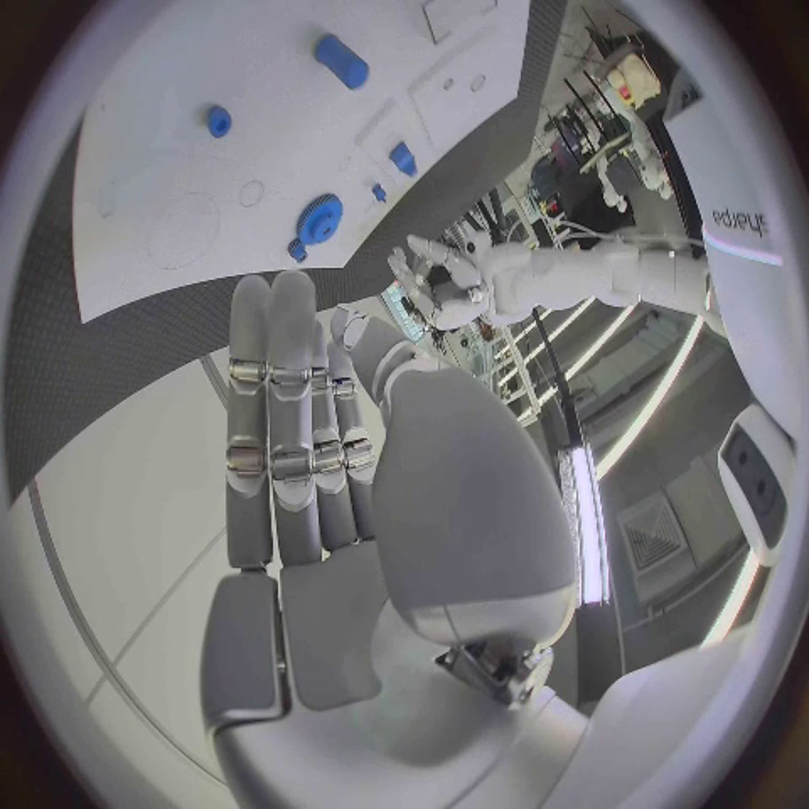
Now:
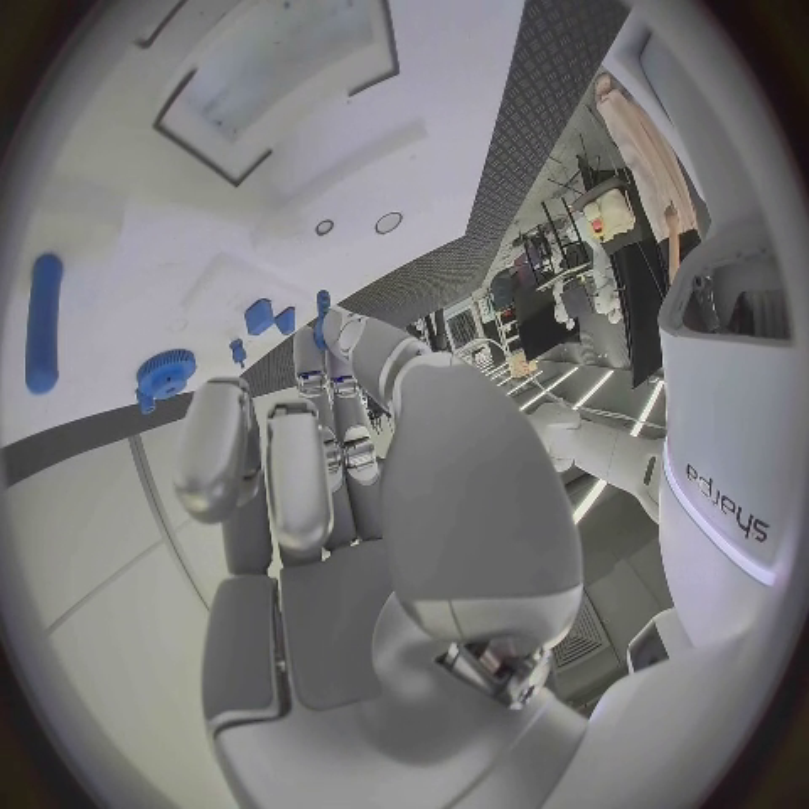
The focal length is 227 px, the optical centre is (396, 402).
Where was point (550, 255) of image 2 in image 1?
[586, 133]
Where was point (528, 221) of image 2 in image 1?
[555, 102]
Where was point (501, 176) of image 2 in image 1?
[537, 42]
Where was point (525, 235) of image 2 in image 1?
[555, 117]
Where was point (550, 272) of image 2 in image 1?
[590, 151]
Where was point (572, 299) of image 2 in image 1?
[618, 175]
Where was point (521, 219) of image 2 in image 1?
[548, 101]
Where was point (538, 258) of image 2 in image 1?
[574, 139]
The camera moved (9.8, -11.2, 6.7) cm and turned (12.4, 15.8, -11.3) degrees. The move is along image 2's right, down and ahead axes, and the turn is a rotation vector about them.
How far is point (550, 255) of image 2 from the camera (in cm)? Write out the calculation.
Match in image 1: (586, 133)
Lens distortion: too large to triangulate
Depth by eye: about 172.7 cm
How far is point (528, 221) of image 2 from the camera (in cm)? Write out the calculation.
Match in image 1: (555, 102)
Lens distortion: too large to triangulate
Depth by eye: about 165.4 cm
